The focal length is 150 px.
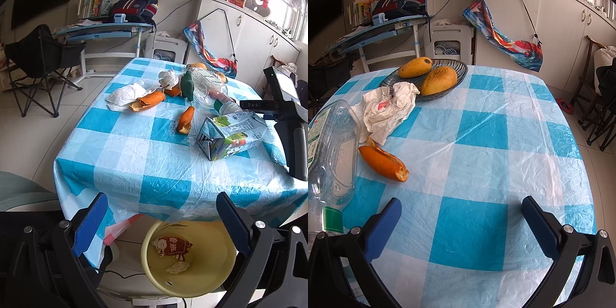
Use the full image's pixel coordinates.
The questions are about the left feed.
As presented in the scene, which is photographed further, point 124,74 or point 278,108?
point 124,74

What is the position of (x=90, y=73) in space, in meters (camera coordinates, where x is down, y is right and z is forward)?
(-0.878, -0.711, 1.323)

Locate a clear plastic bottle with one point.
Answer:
(230, 108)

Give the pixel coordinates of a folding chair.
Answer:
[41, 66]

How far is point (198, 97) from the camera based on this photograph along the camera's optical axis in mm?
278

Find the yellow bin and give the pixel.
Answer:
[222, 278]

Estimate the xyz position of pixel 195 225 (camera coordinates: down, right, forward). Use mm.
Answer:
(208, 118, 376)

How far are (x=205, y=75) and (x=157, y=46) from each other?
108.1 centimetres

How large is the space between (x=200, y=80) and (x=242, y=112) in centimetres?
10.6

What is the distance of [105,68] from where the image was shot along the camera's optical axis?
139.4cm

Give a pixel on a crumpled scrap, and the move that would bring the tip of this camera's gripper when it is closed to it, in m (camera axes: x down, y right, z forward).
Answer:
(178, 266), offset (0.352, 0.071, 0.256)

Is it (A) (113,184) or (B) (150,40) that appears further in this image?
(B) (150,40)

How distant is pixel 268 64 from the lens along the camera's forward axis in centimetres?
92.7

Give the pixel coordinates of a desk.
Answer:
(105, 31)

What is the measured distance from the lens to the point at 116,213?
0.793 ft

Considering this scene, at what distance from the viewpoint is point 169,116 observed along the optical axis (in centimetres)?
23.9

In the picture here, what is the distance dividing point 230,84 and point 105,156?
1.601ft

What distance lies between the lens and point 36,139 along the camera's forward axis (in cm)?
70.9

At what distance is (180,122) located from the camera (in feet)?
0.693

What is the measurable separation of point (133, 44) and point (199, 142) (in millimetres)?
1466

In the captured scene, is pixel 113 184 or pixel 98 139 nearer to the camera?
pixel 113 184

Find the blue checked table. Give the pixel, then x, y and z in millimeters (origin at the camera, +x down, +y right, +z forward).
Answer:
(138,156), at (3, -18, 174)

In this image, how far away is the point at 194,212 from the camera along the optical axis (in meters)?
0.202
